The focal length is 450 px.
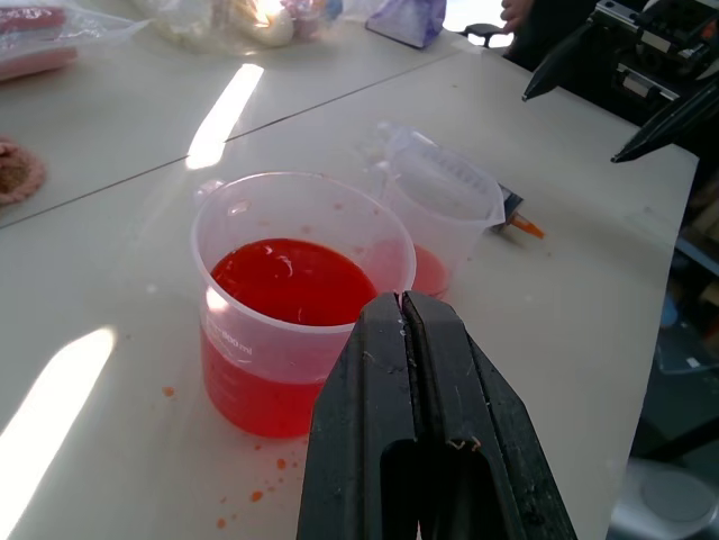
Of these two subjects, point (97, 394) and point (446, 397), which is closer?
point (446, 397)

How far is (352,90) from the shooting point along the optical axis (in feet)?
1.72

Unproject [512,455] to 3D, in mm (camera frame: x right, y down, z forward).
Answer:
(21, 25, 59)

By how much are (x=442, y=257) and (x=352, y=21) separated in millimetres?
554

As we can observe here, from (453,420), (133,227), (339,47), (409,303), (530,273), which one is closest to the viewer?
(453,420)

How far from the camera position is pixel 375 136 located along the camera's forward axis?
0.46 meters

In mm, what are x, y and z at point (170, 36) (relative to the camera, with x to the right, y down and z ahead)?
(-201, -251, 466)

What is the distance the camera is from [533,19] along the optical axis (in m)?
0.74

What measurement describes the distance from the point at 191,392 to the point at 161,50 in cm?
40.6

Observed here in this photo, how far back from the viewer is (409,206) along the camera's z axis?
10.48 inches

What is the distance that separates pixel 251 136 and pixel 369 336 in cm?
37.4

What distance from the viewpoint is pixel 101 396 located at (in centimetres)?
22.3

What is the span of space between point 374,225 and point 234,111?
11.16 inches

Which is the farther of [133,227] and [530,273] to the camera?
[530,273]

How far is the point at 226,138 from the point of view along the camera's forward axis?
0.40 m

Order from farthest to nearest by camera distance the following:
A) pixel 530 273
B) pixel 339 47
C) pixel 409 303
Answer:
pixel 339 47 → pixel 530 273 → pixel 409 303

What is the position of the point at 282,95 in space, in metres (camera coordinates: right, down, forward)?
(-0.082, -0.190, 0.474)

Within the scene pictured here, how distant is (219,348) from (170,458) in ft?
0.24

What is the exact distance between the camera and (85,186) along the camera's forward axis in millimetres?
317

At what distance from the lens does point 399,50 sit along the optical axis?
2.158ft

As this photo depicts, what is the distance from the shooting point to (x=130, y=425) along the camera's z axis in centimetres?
21.7

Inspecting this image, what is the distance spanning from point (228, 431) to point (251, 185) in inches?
4.94

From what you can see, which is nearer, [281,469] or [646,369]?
[281,469]
